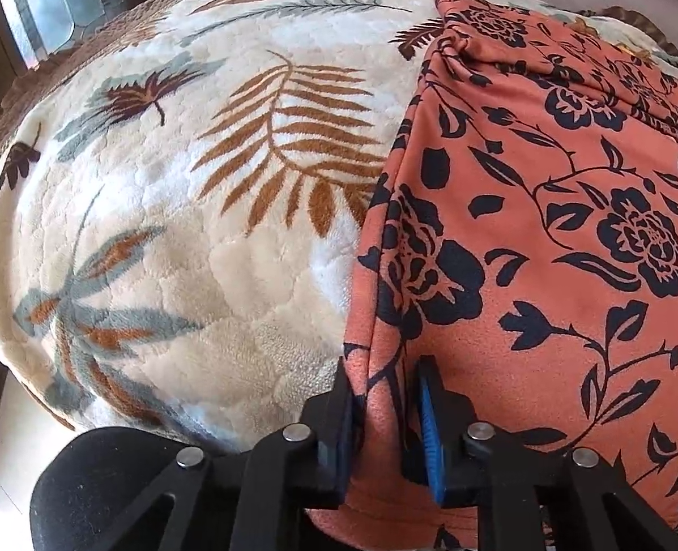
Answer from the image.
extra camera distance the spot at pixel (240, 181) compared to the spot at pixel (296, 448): 0.081 m
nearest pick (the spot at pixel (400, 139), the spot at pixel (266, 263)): the spot at pixel (266, 263)
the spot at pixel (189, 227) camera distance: 0.147 m
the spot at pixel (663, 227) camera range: 0.139 m
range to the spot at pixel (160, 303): 0.131 m
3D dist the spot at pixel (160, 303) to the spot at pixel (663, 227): 0.272 m
